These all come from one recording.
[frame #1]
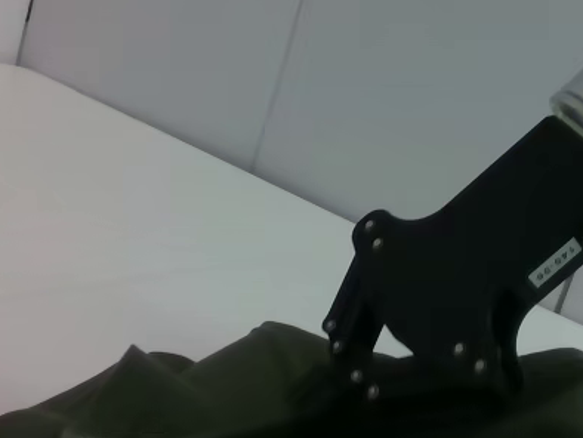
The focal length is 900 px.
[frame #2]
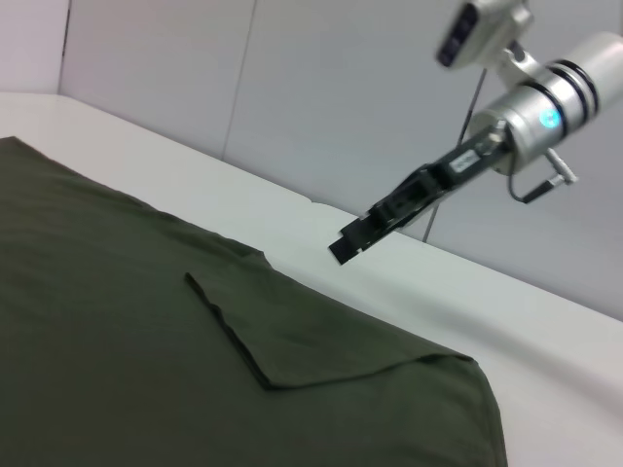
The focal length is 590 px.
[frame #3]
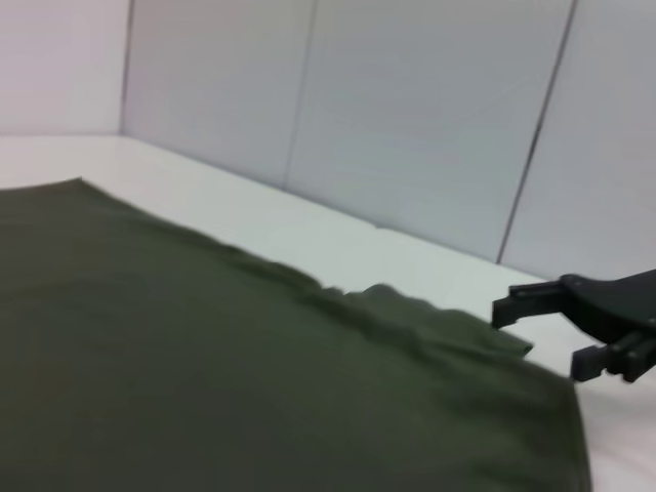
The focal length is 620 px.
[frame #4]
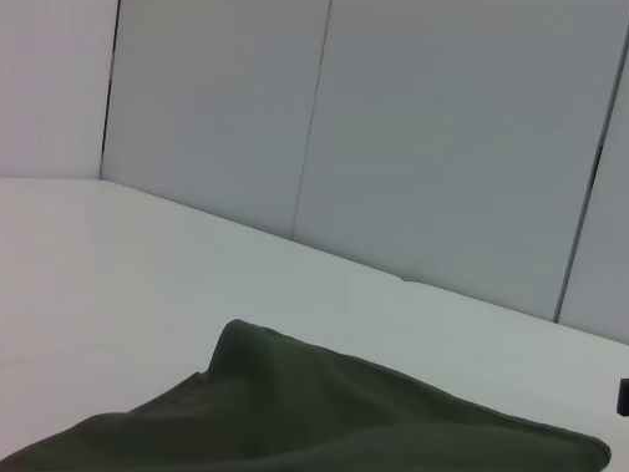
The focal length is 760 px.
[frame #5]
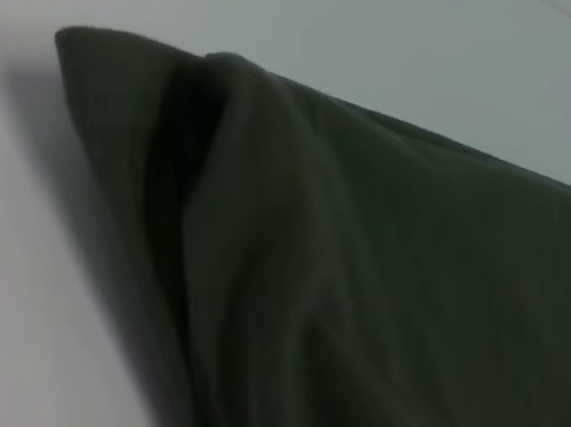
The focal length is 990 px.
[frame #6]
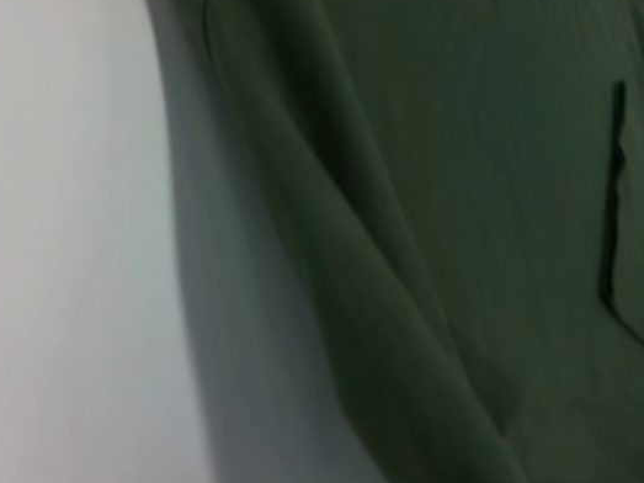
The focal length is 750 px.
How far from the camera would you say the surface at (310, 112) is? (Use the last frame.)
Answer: It's 27.6 cm away.
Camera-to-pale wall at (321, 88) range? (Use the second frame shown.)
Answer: Approximately 92.5 cm.
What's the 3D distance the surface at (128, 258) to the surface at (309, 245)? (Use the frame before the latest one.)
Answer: They're about 4.6 cm apart.
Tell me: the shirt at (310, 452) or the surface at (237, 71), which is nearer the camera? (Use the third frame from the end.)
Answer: Closer: the shirt at (310, 452)
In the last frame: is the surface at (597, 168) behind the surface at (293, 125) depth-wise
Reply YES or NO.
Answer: YES
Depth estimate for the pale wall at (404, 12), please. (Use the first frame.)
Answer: 91.7 cm, roughly.
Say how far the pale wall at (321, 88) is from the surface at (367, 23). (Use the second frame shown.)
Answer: I get 11.5 cm.
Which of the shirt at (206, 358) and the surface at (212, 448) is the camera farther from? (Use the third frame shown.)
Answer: My answer is the shirt at (206, 358).
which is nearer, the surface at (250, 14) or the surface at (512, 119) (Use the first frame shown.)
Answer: That's the surface at (512, 119).
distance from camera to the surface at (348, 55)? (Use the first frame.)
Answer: 95.6 cm from the camera.
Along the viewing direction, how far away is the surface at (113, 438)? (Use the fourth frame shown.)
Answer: I'd estimate 40.9 cm.
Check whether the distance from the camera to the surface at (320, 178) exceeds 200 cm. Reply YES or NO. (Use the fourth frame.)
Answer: NO
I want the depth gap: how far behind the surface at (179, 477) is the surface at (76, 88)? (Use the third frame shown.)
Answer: Approximately 75.5 cm.
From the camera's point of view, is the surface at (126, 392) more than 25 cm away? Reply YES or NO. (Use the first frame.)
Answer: YES
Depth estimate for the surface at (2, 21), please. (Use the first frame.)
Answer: The depth is 114.6 cm.
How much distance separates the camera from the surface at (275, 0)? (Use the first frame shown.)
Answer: 100.0 cm.
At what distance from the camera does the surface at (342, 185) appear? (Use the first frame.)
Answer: Roughly 97.1 cm from the viewpoint.
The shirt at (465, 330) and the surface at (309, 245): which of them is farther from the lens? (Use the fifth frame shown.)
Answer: The shirt at (465, 330) is farther.
